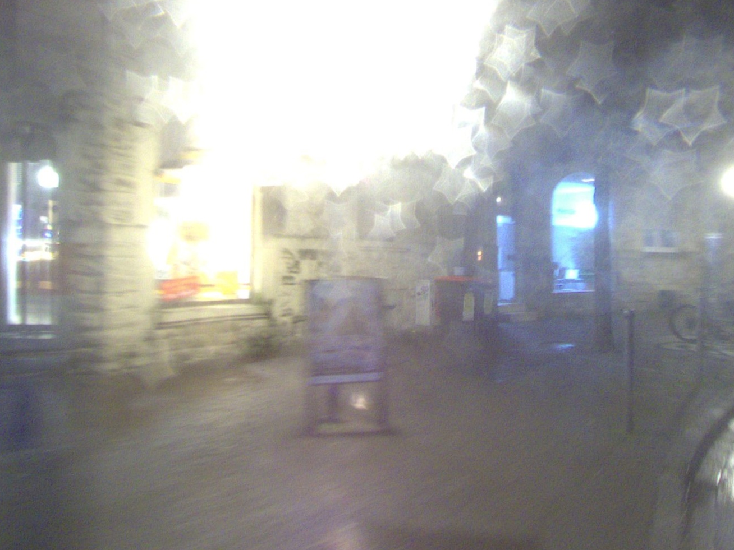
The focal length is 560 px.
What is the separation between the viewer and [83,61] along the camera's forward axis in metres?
1.60

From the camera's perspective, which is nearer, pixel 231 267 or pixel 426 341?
pixel 231 267

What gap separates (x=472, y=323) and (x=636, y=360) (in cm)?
282

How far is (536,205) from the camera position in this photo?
1381 cm

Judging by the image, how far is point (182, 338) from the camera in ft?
22.4

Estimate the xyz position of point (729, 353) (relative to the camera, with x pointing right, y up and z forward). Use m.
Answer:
(5.61, -1.17, 9.00)

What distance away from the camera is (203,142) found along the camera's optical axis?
6242 millimetres

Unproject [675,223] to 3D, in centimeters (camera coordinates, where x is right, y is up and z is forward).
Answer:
(944, 153, 1761)

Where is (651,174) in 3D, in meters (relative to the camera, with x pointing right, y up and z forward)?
(8.29, 2.84, 16.71)

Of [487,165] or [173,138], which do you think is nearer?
[173,138]

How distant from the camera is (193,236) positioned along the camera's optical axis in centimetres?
728

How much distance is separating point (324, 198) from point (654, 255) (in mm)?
11843

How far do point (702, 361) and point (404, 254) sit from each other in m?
4.90

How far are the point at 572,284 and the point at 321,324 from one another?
14.0 meters

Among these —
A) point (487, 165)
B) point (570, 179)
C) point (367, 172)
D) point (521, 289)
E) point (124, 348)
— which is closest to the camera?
point (124, 348)

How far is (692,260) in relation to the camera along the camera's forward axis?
1764 centimetres

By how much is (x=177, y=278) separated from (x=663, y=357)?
700cm

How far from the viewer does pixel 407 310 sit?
10.6 m

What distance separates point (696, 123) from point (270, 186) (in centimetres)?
1542

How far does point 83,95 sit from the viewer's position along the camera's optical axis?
1.63 m

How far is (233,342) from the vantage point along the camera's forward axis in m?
7.50

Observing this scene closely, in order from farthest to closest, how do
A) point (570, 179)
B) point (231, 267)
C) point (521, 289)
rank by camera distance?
point (570, 179)
point (521, 289)
point (231, 267)

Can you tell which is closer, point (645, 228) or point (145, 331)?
point (145, 331)
